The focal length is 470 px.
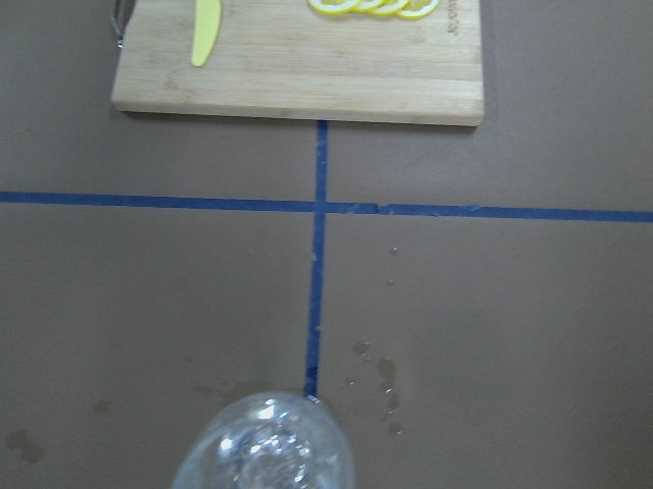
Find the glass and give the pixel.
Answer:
[266,448]

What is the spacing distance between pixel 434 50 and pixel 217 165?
0.223 m

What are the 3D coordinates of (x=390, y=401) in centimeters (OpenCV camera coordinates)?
(4.8, 12.4, 36.6)

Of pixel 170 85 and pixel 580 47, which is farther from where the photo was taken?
pixel 580 47

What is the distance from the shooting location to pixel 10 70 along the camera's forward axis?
1.458 feet

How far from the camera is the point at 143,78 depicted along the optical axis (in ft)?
1.384

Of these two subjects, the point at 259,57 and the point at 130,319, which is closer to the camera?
the point at 130,319

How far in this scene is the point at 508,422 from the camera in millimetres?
363

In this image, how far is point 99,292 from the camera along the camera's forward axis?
1.270 feet

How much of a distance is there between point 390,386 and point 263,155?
0.737 ft

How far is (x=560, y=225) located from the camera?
406 mm

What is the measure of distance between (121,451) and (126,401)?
0.118 feet

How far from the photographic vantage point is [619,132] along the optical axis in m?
0.430

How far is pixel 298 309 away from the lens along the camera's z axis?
0.385 meters

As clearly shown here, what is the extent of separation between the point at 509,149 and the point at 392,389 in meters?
0.236

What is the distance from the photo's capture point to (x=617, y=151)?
1.395ft

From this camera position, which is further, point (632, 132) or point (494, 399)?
point (632, 132)

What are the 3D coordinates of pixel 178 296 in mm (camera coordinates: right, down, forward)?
(-123, 44, 386)
